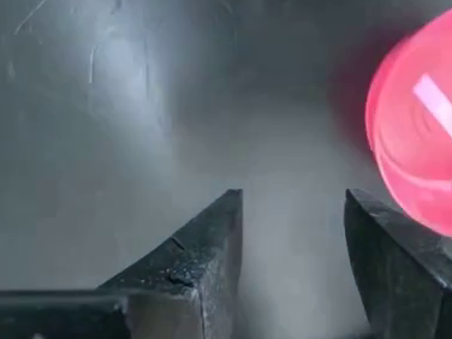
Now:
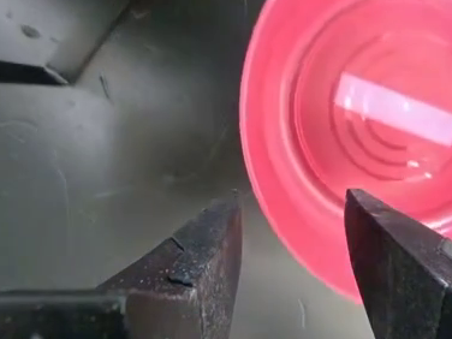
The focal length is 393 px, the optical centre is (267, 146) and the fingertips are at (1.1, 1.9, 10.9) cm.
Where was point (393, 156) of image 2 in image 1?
[426, 135]
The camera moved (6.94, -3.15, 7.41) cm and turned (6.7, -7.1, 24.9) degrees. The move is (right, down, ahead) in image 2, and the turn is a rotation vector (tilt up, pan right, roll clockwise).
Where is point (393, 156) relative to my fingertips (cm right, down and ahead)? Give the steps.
Same point in image 1: (426, 135)
Lens distortion: small
Corrected for the turn = (426, 135) rotated by (-6.7, 7.1, -24.9) degrees = (472, 100)
Parallax in x = 472 − 393 = 79 px
Pixels from centre = 472 − 267 = 205 px
Depth = (focal length × move right − pixels from centre × move ahead) ÷ parallax = (393 × 6.94 − 205 × 7.41) ÷ 79 = (2727.42 − 1519.05) ÷ 79 = 1208.37 ÷ 79 = 15.3 cm
Right of the camera = (x − centre x) × depth ÷ focal length = (393 − 267) × 15.3 ÷ 393 = 4.9 cm
Down from the camera = (y − centre y) × depth ÷ focal length = (156 − 146) × 15.3 ÷ 393 = 0.4 cm
Offset = (right, down, depth) − fingertips = (4.9, 0.4, 15.3) − (1.1, 1.9, 10.9) = (3.8, -1.5, 4.4) cm
Is that point where the fingertips would close? no
